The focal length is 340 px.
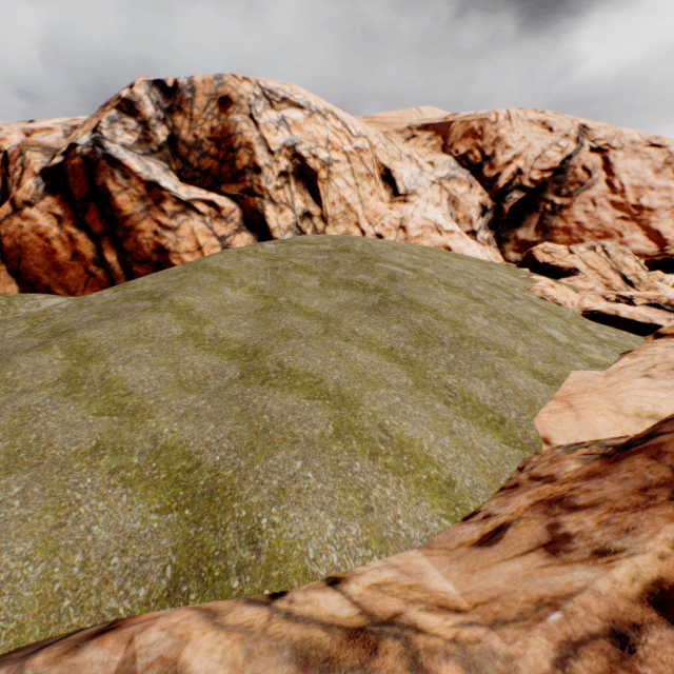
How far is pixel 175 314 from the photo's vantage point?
11188 millimetres

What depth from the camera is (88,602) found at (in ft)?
12.8

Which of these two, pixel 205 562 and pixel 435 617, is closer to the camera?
pixel 435 617

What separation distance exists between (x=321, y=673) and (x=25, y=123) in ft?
113

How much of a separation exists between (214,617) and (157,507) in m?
2.28

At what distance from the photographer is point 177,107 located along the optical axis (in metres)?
21.7

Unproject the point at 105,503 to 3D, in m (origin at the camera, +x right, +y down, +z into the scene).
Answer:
(-3.40, 2.46, 4.96)

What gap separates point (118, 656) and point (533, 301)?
16982mm

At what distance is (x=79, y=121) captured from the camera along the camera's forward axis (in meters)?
24.2

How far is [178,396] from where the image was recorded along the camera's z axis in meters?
7.48

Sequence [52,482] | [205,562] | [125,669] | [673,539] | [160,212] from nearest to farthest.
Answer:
[673,539]
[125,669]
[205,562]
[52,482]
[160,212]

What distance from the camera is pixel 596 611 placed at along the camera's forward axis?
214 cm

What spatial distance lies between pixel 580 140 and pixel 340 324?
37.0 metres

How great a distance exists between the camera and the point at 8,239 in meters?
20.4

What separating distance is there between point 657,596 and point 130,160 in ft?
83.7

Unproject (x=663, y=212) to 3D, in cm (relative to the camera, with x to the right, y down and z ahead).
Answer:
(3096, -1182, 3191)

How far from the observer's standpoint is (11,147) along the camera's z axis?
69.7ft

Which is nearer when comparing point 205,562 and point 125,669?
point 125,669

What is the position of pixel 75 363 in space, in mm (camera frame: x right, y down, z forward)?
(-6637, 681, 8547)

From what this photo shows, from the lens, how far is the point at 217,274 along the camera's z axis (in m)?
15.0

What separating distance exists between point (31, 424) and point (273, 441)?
4867mm

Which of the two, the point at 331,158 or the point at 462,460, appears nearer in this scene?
the point at 462,460

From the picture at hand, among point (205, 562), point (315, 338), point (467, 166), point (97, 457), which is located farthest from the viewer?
point (467, 166)
